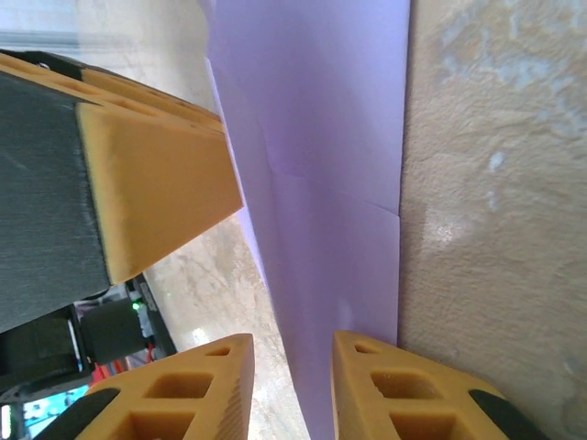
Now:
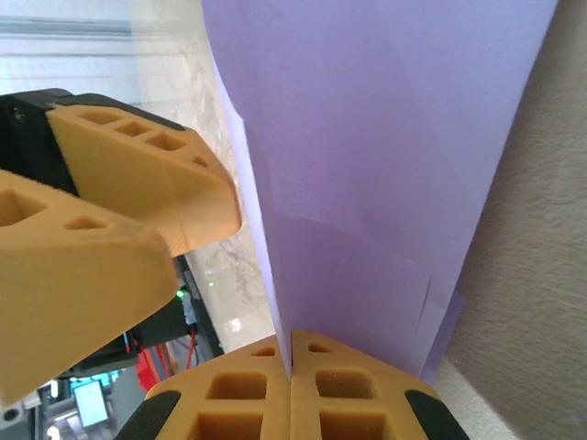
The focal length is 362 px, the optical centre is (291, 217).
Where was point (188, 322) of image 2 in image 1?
[145, 335]
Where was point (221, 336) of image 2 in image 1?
[178, 346]
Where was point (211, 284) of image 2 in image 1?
[168, 294]
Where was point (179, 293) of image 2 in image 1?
[135, 306]
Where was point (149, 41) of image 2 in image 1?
[96, 52]
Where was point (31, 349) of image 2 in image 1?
out of view
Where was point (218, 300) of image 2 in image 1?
[173, 307]
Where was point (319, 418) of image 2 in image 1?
on the gripper
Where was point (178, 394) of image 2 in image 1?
on the gripper
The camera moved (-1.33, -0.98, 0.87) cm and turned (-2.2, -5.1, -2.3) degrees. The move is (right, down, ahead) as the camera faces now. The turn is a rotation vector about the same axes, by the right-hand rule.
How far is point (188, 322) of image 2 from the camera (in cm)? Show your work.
In image 1: (145, 335)
Lens distortion: small
Without the rotation = (145, 335) rotated by (2.2, 5.1, 2.3) degrees = (179, 311)
Disparity in y = 311 - 322 = -11 px
Pixels from centre = 311 - 217 = 94 px
Depth = (focal length * move down - pixels from centre * move ahead) / disparity = (362 * (-0.98) - 94 * 0.87) / (-11) = (-354.76 - 81.78) / (-11) = -436.54 / (-11) = 39.7 cm
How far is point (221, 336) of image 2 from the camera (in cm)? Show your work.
In image 1: (178, 346)
Lens distortion: small
Without the rotation = (178, 346) rotated by (2.2, 5.1, 2.3) degrees = (209, 324)
Disparity in x = 209 - 221 = -12 px
Pixels from centre = 209 - 291 = -82 px
Depth = (focal length * move right - pixels from centre * move ahead) / disparity = (362 * (-1.33) - (-82) * 0.87) / (-12) = (-481.46 - (-71.34)) / (-12) = -410.12 / (-12) = 34.2 cm
